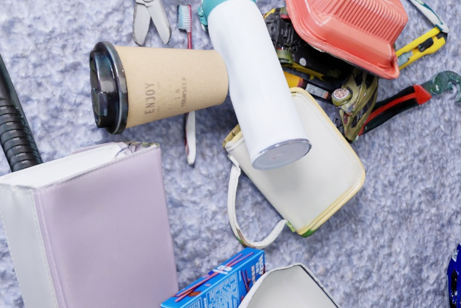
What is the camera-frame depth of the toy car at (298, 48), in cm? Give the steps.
Edge pixels: (265, 13), (342, 80)
Actual span across the line of sight ≈ 13.2 cm
Span in the image = √((342 - 265)² + (80 - 13)²) = 102 px
Focal length ≈ 570 px
Depth = focal length · actual span / span in the image = 570 · 13.2 / 102 = 73.8 cm
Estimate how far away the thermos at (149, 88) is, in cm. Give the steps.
Edge pixels: (91, 88), (228, 88)
Actual span across the line of sight ≈ 14.3 cm
Span in the image = 228 - 91 = 137 px
Depth = focal length · actual span / span in the image = 570 · 14.3 / 137 = 59.5 cm
